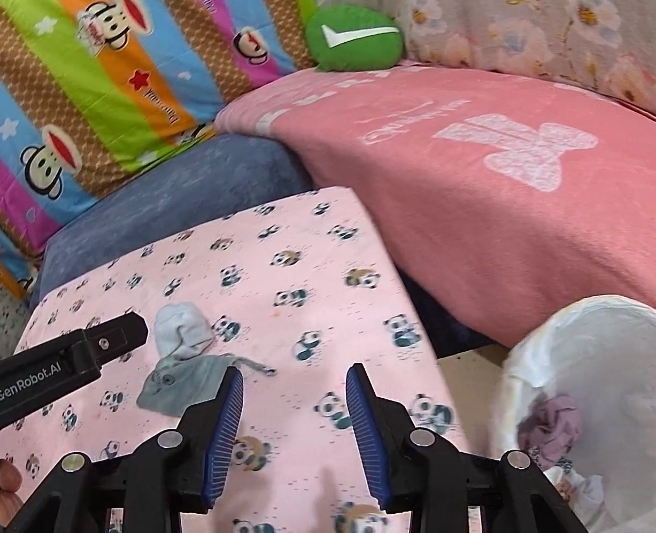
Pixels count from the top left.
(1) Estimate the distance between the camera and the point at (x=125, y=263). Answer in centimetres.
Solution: 48.9 cm
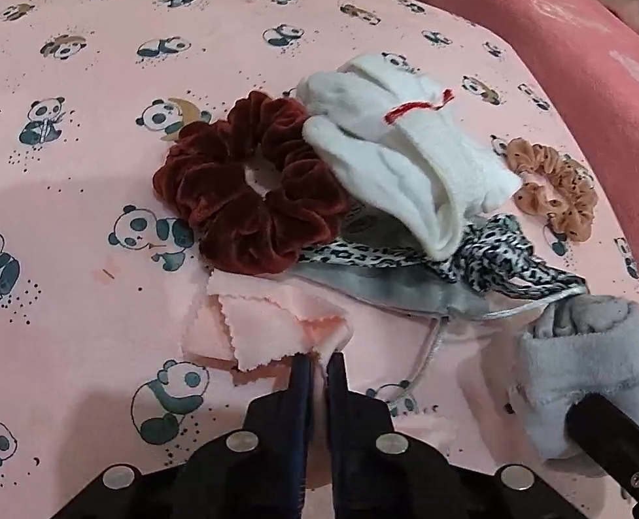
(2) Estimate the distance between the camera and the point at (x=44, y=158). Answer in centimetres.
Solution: 15.2 cm
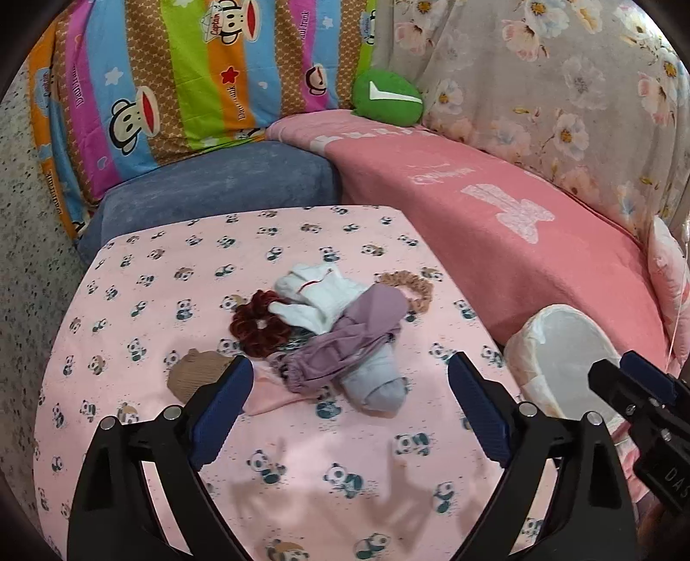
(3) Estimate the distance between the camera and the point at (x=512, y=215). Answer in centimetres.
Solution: 50.3 cm
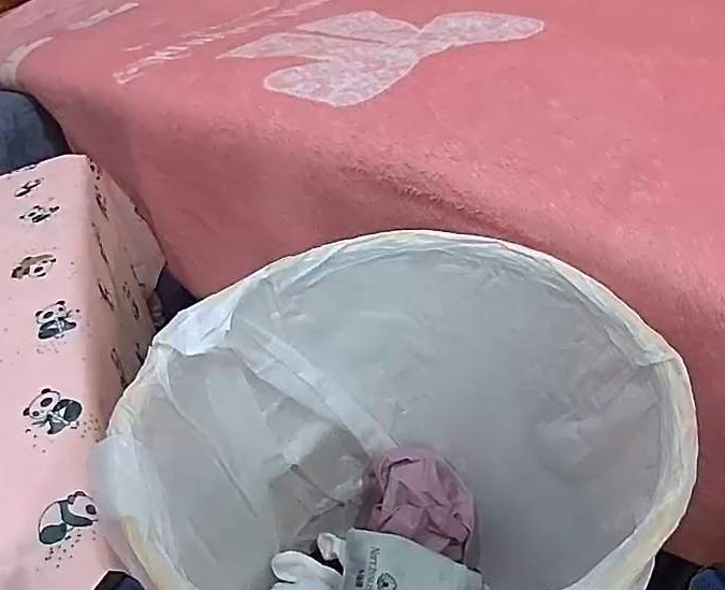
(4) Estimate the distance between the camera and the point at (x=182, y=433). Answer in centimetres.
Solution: 30.2 cm
